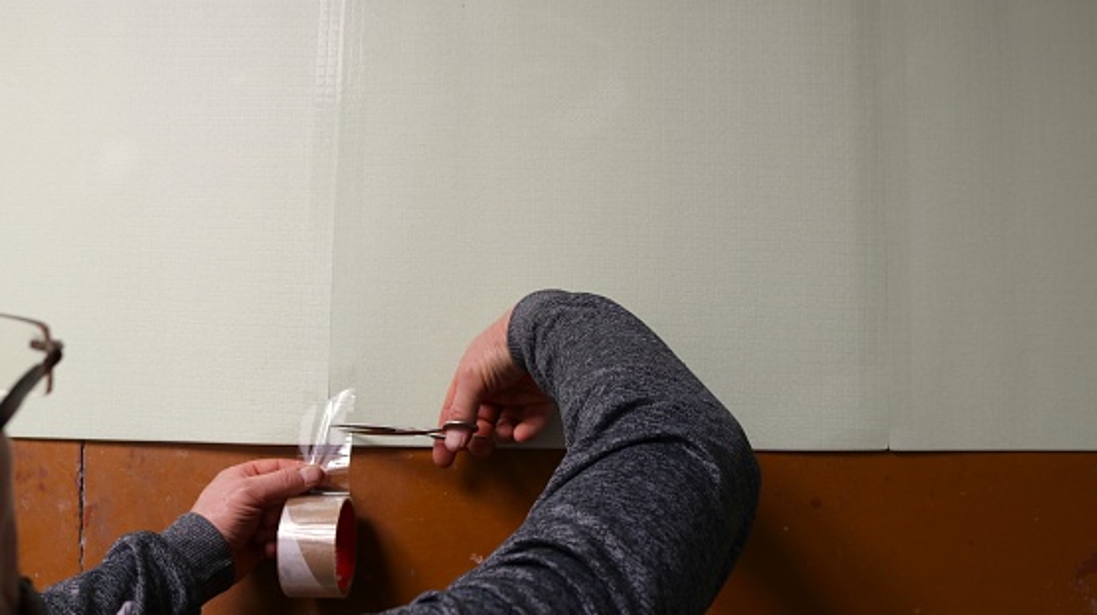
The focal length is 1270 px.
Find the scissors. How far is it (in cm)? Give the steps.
Position in the image: (406, 430)
Edges: (335, 428), (475, 430)
Size in pixels = √((475 - 335)² + (430 - 428)²) = 140 px
Physical size ≈ 12.5 cm
Depth = focal length · physical size / size in pixels = 1270 · 12.5 / 140 = 113.4 cm
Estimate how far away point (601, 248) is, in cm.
115.1
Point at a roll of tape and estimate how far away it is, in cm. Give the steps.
Position in the image: (317, 546)
Edges: (313, 596), (323, 495)
Size in pixels = √((323 - 313)² + (596 - 495)²) = 101 px
Physical size ≈ 8.6 cm
Depth = focal length · physical size / size in pixels = 1270 · 8.6 / 101 = 108.1 cm
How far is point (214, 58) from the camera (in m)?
1.171
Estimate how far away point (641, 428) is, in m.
0.859
